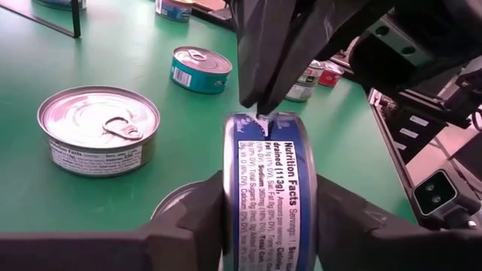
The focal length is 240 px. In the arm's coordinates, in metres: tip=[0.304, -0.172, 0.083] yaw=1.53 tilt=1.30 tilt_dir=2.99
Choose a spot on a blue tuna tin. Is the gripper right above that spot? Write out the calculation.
Blue tuna tin: pixel (269, 191)
Going straight down, the gripper lands at: (265, 180)
Gap right in the picture ≈ -0.007 m
Gap up in the picture ≈ -0.021 m
Picture right, in the arm's axes = (cos(yaw), sin(yaw)) = (cos(1.53), sin(1.53)) = (0.041, 0.999)
Picture up, in the arm's axes = (-sin(yaw), cos(yaw)) = (-0.999, 0.041)
Move = gap right × picture right + gap up × picture up = -0.007 × (0.041, 0.999) + (-0.021) × (-0.999, 0.041) = (0.021, -0.008) m
Goal = tip + move = (0.304, -0.172) + (0.021, -0.008) = (0.325, -0.180) m
Distance to move = √(0.021² + (-0.008)²) = 0.022 m
Lined up (within 0.02 m)? 0.022 ≥ 0.02, so no
